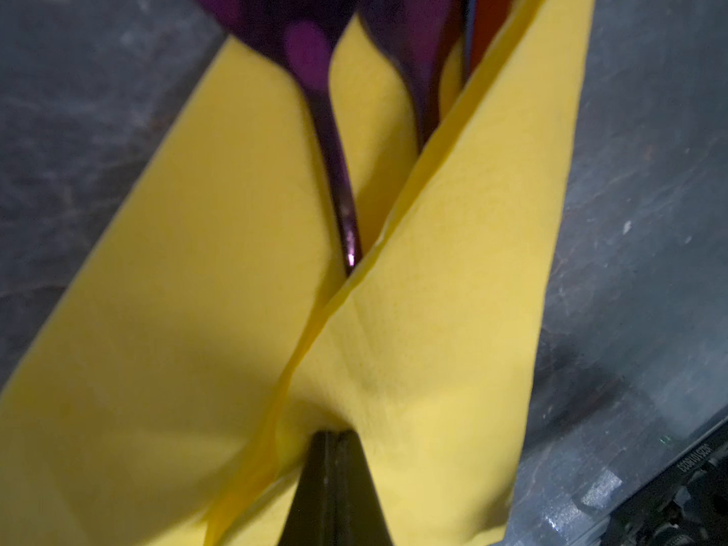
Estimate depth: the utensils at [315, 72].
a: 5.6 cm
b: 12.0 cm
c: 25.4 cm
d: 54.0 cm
a
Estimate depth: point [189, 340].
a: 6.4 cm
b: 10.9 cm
a
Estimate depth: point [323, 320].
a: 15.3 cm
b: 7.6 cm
b
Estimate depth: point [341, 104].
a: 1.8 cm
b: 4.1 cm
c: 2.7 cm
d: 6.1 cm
d
